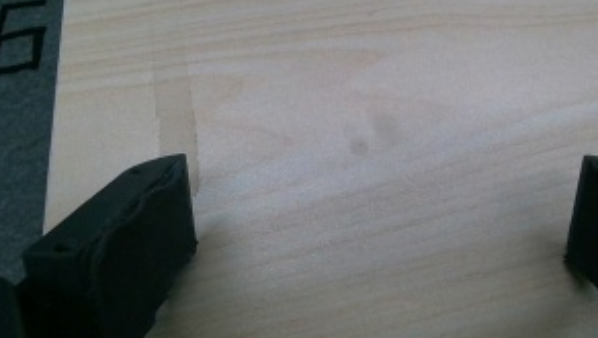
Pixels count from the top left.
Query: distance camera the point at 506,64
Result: 11.7 cm.
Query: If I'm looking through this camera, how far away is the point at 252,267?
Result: 9.9 cm.
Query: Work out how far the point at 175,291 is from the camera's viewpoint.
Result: 9.9 cm.
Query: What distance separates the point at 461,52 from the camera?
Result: 12.1 cm.
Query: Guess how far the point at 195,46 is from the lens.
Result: 13.0 cm.
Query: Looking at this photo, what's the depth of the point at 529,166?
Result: 10.3 cm.
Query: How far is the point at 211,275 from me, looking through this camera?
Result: 10.0 cm.
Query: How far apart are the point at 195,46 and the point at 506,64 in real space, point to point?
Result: 8.8 cm.
